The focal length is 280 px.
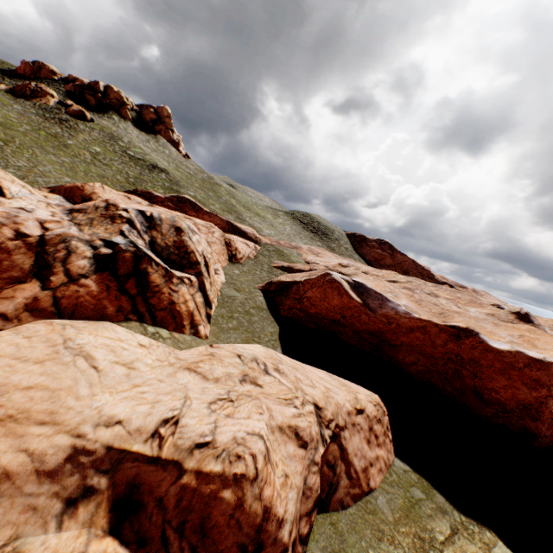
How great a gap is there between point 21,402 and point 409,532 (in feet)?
52.8

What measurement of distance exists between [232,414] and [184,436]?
1.79 meters

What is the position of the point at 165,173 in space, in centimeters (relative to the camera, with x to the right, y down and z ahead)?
(-1865, -1734, 4644)

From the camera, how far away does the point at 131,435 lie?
8.21 metres

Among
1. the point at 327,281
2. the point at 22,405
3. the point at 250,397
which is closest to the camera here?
the point at 22,405

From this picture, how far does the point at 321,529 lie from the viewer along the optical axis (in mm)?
10805

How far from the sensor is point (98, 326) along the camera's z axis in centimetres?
1207

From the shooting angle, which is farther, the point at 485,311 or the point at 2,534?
the point at 485,311

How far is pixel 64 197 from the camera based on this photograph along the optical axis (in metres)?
22.5

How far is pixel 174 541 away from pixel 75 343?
7.48 metres

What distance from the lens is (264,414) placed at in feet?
33.3

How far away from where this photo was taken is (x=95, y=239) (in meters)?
14.4

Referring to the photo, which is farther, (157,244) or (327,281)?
(327,281)

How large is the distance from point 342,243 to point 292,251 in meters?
25.2

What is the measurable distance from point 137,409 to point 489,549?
17527 mm

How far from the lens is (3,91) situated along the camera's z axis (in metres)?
43.4

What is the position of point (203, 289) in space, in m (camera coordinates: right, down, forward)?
(-5.07, 0.93, 19.20)

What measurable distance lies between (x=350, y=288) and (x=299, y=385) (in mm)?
11738

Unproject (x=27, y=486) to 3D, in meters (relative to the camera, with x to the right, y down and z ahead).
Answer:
(-6.19, 5.20, 6.86)

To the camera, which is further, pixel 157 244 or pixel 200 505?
pixel 157 244

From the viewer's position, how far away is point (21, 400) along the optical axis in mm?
8289

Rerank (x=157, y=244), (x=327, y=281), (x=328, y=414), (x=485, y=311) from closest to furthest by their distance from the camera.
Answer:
(x=328, y=414) → (x=157, y=244) → (x=327, y=281) → (x=485, y=311)

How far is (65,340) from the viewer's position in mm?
10602
